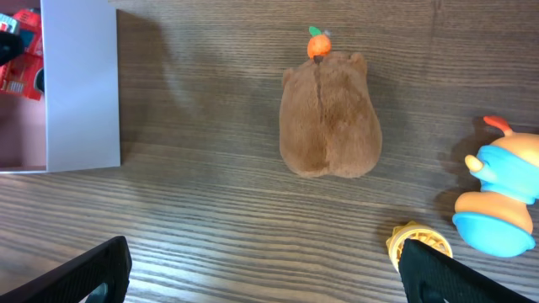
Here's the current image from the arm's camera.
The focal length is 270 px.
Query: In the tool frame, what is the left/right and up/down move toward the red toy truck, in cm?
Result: 28.7 cm left, 2.3 cm up
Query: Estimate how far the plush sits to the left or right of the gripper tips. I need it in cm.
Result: 4.5 cm right
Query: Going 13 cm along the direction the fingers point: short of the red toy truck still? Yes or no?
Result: yes
